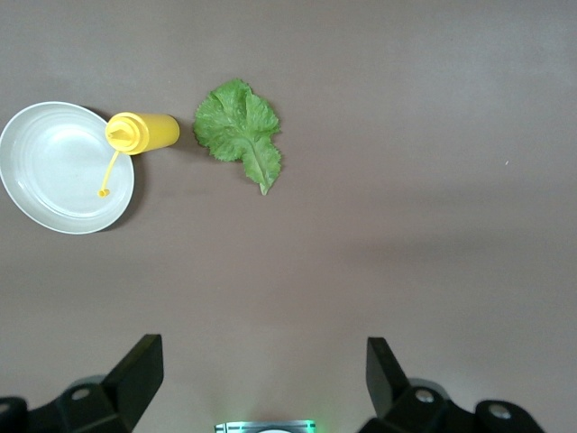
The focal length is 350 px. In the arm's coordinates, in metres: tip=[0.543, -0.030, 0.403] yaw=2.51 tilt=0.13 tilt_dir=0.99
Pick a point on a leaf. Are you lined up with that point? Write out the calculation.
Leaf: pixel (237, 122)
Going straight down, the gripper lands at: (279, 194)
Offset right in the image ≈ -0.061 m
Offset up in the image ≈ 0.112 m
Image right, in the arm's axes = (cos(yaw), sin(yaw)) = (cos(2.51), sin(2.51)) = (-0.807, 0.590)
Image up, in the arm's axes = (-sin(yaw), cos(yaw)) = (-0.590, -0.807)
Move = offset right × image right + offset up × image up = -0.061 × (-0.807, 0.590) + 0.112 × (-0.590, -0.807) = (-0.017, -0.126) m
Target = tip + move = (0.543, -0.030) + (-0.017, -0.126) = (0.526, -0.156) m
Length of the move = √((-0.017)² + (-0.126)²) = 0.127 m
Lined up (within 0.02 m)? 0.127 ≥ 0.02, so no
